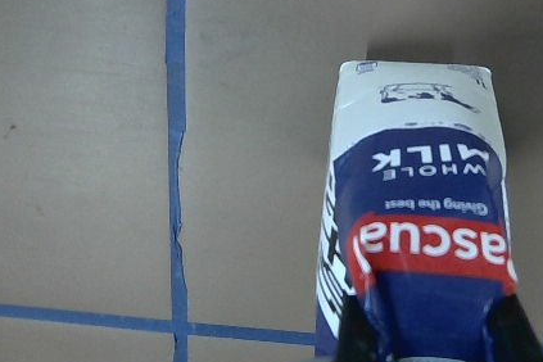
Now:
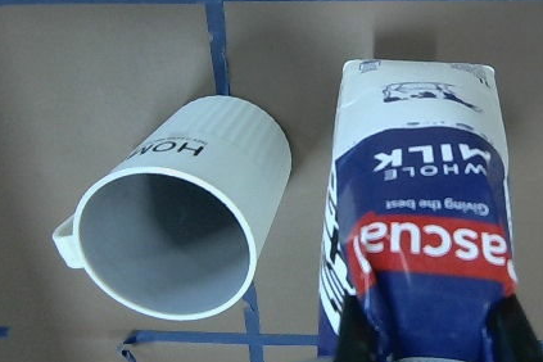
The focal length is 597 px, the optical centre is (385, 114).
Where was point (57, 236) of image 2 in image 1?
out of view
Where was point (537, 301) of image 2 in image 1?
[89, 269]
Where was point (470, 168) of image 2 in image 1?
moved
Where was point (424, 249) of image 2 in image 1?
moved
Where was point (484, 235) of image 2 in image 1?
moved
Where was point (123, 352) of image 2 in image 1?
out of view
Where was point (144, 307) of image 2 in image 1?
out of view
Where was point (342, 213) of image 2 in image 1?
moved
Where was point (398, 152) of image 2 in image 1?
moved
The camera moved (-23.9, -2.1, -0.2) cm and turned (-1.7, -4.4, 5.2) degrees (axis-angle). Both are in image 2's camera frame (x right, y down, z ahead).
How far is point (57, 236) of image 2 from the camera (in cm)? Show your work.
Match in image 1: out of view, so can't triangulate
Depth ≈ 28.7 cm
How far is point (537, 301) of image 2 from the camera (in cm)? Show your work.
Match in image 1: (89, 269)
Lens distortion: small
Corrected for the turn = (89, 269) rotated by (1.7, 4.4, -5.2) degrees = (160, 269)
Disparity in x = 160 - 537 = -377 px
Pixels from centre = 160 - 385 = -225 px
Depth = (focal length · move right - pixels from centre · move ahead) / disparity = (597 · (-23.9) - (-225) · (-0.2)) / (-377) = (-14268.3 - 45) / (-377) = -14313.3 / (-377) = 38.0 cm
